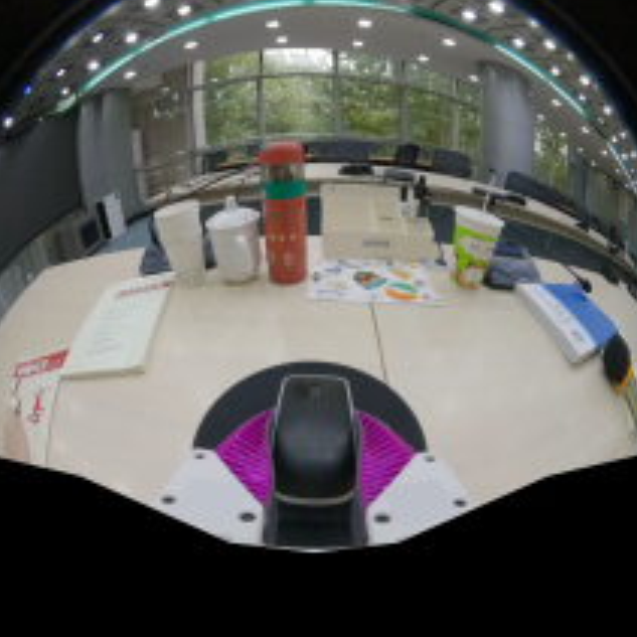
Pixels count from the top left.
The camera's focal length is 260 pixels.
depth of the spot at pixel <125, 403>: 23.2 centimeters
spatial distance the spot at pixel <418, 240> to the spot at pixel <288, 227>: 25.9 centimeters
the spot at pixel <418, 240> z distance from camera: 46.9 centimeters
nearest to cam (the spot at pixel <396, 363>|the spot at pixel <236, 128>): the spot at pixel <396, 363>
closest between the spot at pixel <131, 288> and the spot at pixel <300, 372>: the spot at pixel <300, 372>
camera range to the spot at pixel <288, 227>: 36.4 centimeters
